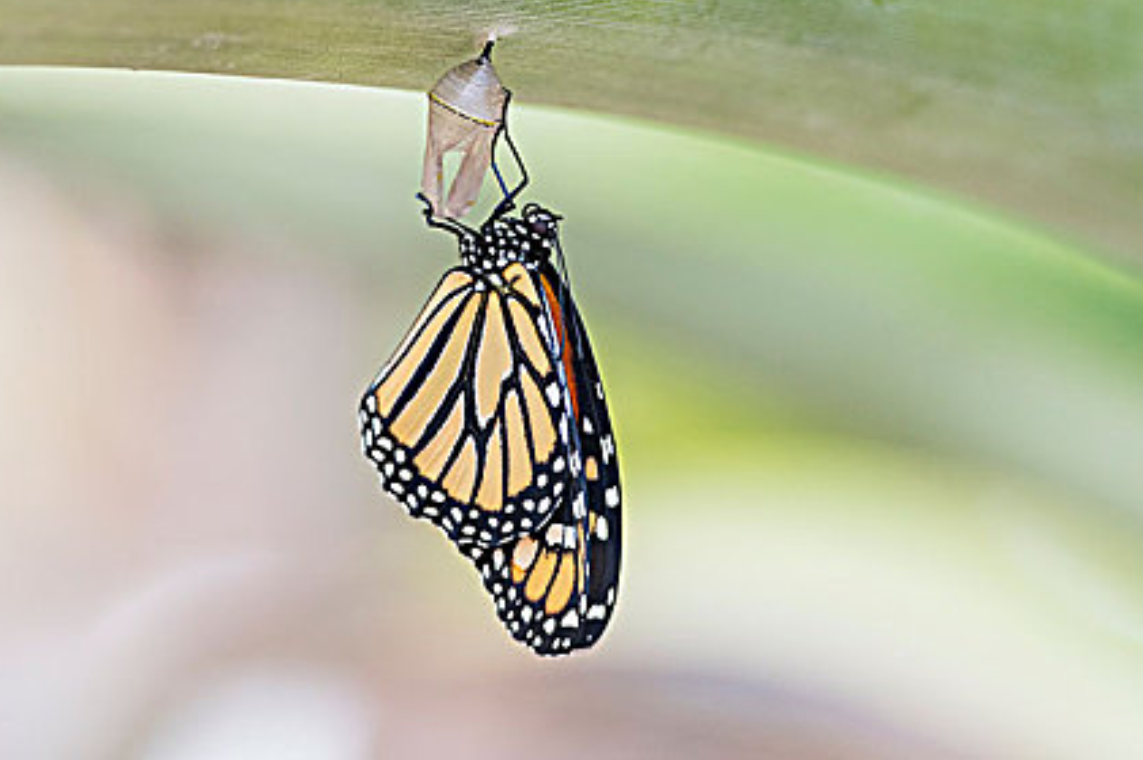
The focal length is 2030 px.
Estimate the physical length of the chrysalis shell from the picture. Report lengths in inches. 0.9 inches, roughly.
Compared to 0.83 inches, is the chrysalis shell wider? nope
